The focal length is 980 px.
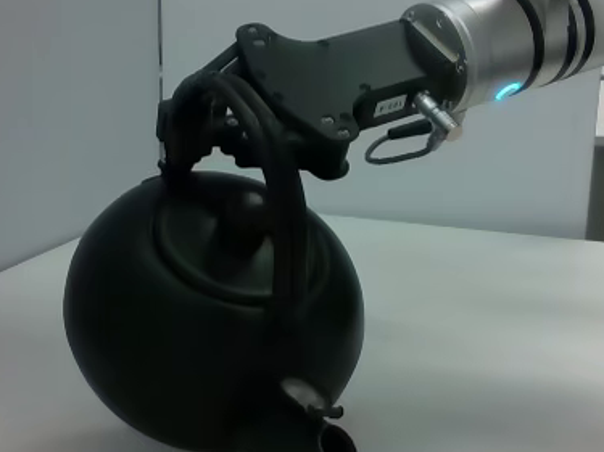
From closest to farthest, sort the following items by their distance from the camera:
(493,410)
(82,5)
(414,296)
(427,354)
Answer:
(493,410) → (427,354) → (414,296) → (82,5)

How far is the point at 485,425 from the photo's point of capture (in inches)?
19.76

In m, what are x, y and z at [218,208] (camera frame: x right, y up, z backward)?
(-0.034, 0.007, -0.396)

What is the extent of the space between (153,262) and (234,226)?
35mm

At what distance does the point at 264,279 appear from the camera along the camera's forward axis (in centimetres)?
37.6

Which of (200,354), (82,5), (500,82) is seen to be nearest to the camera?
(200,354)

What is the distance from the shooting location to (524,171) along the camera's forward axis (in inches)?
34.00

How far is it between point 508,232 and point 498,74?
0.455 m

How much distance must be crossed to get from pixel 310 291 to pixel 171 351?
5.8 cm

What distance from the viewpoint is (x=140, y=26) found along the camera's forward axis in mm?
895

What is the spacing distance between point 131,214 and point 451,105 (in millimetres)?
152

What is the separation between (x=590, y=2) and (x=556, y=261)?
14.38 inches

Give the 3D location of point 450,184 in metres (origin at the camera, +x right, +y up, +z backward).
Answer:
(0.130, 0.037, -0.886)

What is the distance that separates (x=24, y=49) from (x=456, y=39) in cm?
41.5

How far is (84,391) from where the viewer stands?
528mm

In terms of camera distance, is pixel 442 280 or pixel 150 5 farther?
pixel 150 5

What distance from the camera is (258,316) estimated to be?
0.367 m

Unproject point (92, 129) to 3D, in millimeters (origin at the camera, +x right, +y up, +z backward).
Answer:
(-180, 84, -834)

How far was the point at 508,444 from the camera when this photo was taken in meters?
0.483

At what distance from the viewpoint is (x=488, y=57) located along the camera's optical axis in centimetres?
43.6

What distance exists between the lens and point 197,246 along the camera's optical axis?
381mm

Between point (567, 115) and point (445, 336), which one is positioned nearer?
point (445, 336)

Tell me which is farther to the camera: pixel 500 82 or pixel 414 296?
pixel 414 296
